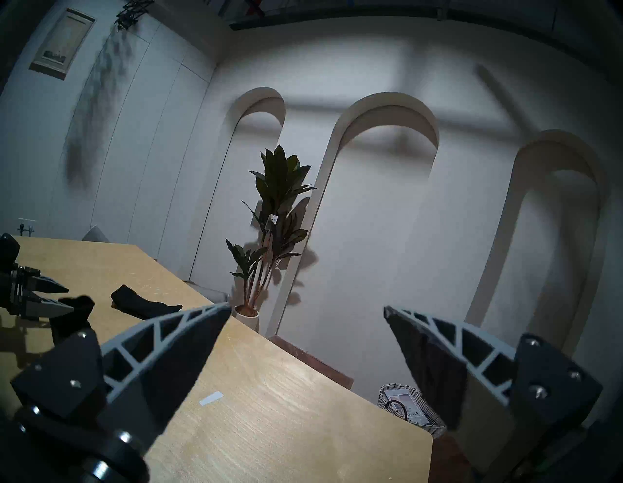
Report the point-to-point distance between the surface at (x=300, y=39) and the surface at (x=387, y=74). (in centimeters) Roughly is fine. Use a full sentence.
The vector from the surface at (x=300, y=39) to the surface at (x=387, y=74) has a length of 105 cm.
What's the as-the-crow-flies distance from the surface at (x=292, y=67) to the surface at (x=179, y=241)? (in centimeters) Roughly is fine. Use a full sentence.
From the surface at (x=292, y=67) to the surface at (x=179, y=241) it is 214 cm.
Measure the straight-line distance from the surface at (x=377, y=124) to the surface at (x=280, y=338). (in centimeters) Roughly is fine. Use a full sentence.
As the crow flies, the surface at (x=377, y=124) to the surface at (x=280, y=338) is 203 cm.
